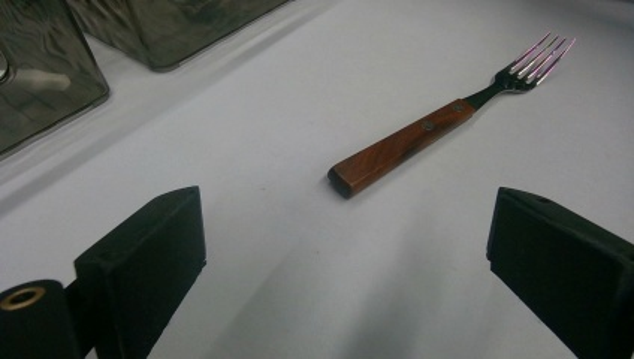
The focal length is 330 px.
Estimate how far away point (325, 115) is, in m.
0.187
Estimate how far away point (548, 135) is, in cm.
19.1
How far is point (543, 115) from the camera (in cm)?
20.2
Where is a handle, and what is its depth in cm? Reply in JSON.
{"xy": [364, 168], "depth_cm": 15.5}
